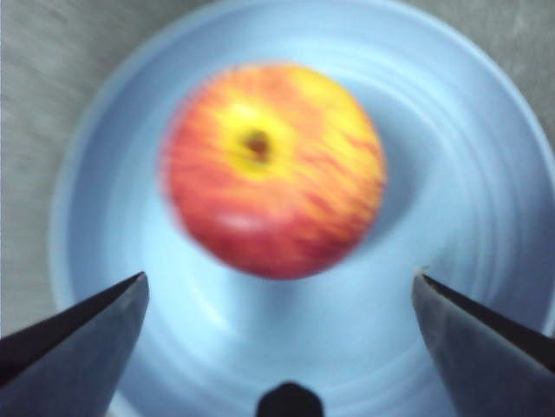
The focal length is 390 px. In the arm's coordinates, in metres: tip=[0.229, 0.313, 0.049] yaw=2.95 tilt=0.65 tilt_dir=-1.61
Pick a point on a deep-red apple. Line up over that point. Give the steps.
Deep-red apple: at (273, 169)
Where the gripper would land: (284, 282)
Offset right in the picture ~ 0.001 m
Offset up in the picture ~ 0.027 m
Picture right, in the arm's axes = (cos(yaw), sin(yaw)) = (cos(2.95), sin(2.95)) = (-0.982, 0.190)
Picture up, in the arm's axes = (-sin(yaw), cos(yaw)) = (-0.190, -0.982)
Move = offset right * picture right + offset up * picture up = 0.001 * (-0.982, 0.190) + 0.027 * (-0.190, -0.982) = (-0.006, -0.026) m
Target = tip + move = (0.229, 0.313) + (-0.006, -0.026) = (0.223, 0.287) m
Distance to move = sqrt((-0.006)**2 + (-0.026)**2) = 0.027 m
Lined up before the move (within 0.02 m)? 0.027 >= 0.02, so no
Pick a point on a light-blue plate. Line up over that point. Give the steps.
Light-blue plate: at (460, 130)
Where the gripper would land: (284, 282)
Offset right in the picture ~ 0.074 m
Offset up in the picture ~ 0.067 m
Picture right, in the arm's axes = (cos(yaw), sin(yaw)) = (cos(2.95), sin(2.95)) = (-0.982, 0.190)
Picture up, in the arm's axes = (-sin(yaw), cos(yaw)) = (-0.190, -0.982)
Move = offset right * picture right + offset up * picture up = 0.074 * (-0.982, 0.190) + 0.067 * (-0.190, -0.982) = (-0.085, -0.052) m
Target = tip + move = (0.229, 0.313) + (-0.085, -0.052) = (0.144, 0.261) m
Distance to move = sqrt((-0.085)**2 + (-0.052)**2) = 0.100 m
Lined up before the move (within 0.02 m)? 0.100 >= 0.02, so no
